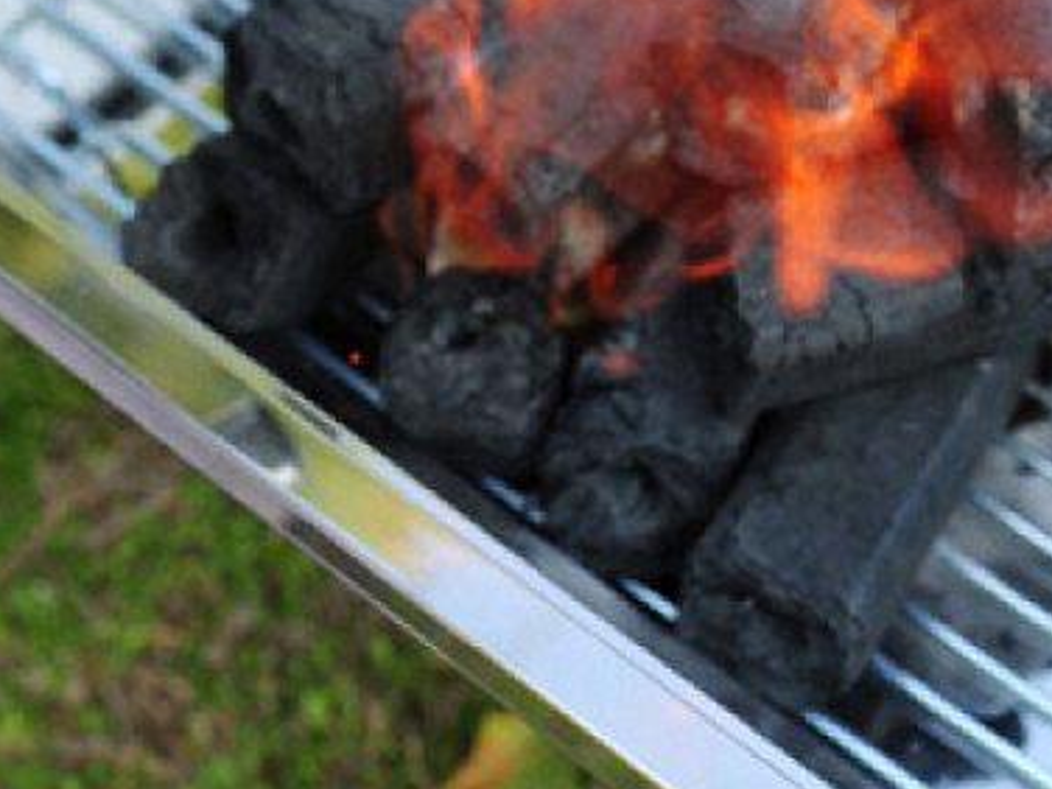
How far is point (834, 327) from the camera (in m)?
0.741
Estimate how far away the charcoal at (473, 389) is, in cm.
76.0
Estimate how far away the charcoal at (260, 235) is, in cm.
78.1
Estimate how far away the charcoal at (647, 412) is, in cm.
75.7
